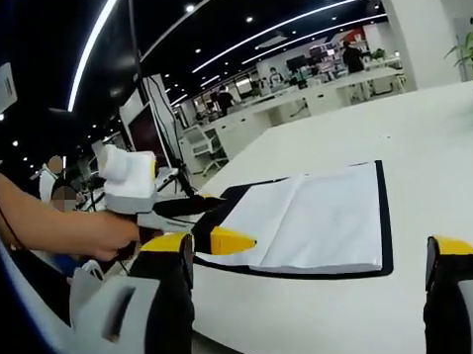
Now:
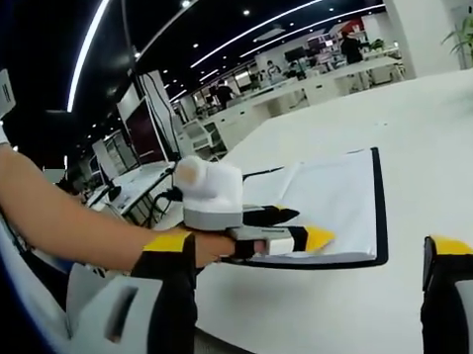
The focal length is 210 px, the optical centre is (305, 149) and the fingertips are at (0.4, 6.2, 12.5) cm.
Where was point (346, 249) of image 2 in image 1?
[352, 260]
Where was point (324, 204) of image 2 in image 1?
[329, 216]
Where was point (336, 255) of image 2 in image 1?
[342, 266]
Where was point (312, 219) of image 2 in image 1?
[316, 230]
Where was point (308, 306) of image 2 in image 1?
[312, 313]
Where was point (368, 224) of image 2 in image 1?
[373, 236]
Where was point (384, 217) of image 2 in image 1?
[389, 228]
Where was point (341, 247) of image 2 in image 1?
[347, 258]
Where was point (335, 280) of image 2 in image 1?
[341, 289]
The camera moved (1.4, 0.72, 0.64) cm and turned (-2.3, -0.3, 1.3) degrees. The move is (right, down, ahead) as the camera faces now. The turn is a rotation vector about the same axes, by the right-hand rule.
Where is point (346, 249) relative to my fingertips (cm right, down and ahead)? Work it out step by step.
Same point in image 1: (352, 260)
Lens distortion: too large to triangulate
Estimated depth ≈ 24.6 cm
Right of the camera ≈ 5.3 cm
Down from the camera ≈ 13.0 cm
Offset = (right, down, depth) - fingertips = (5.3, 13.0, 24.6) - (0.4, 6.2, 12.5) = (4.9, 6.8, 12.1) cm
Would the fingertips close on that exact spot? no
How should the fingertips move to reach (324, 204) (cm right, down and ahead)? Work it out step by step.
Same point in image 1: (329, 216)
Lens distortion: small
Without the rotation = (329, 216) rotated by (2.3, 0.3, -1.3) degrees = (331, 206)
Parallax in x = 331 - 324 = 7 px, too small to triangulate
Estimated depth ≈ 35.6 cm
Right of the camera ≈ 3.2 cm
Down from the camera ≈ 9.5 cm
Offset = (right, down, depth) - fingertips = (3.2, 9.5, 35.6) - (0.4, 6.2, 12.5) = (2.8, 3.3, 23.1) cm
Would the fingertips close on that exact spot? no
